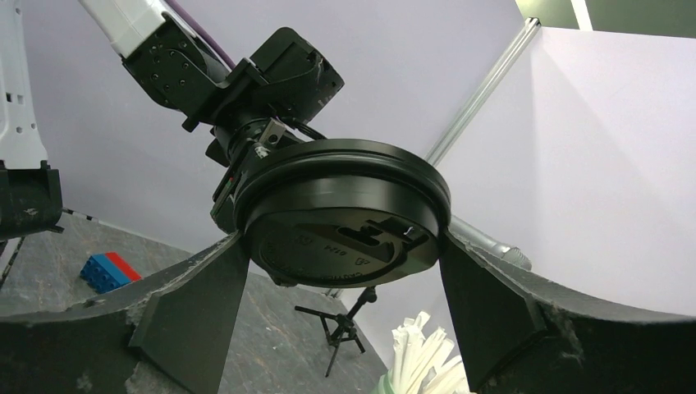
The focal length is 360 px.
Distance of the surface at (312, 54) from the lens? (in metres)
0.288
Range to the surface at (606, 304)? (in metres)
0.075
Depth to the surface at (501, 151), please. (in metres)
0.871
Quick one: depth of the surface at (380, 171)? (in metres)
0.120
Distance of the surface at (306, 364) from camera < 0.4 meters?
No
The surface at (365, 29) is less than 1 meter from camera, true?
Yes
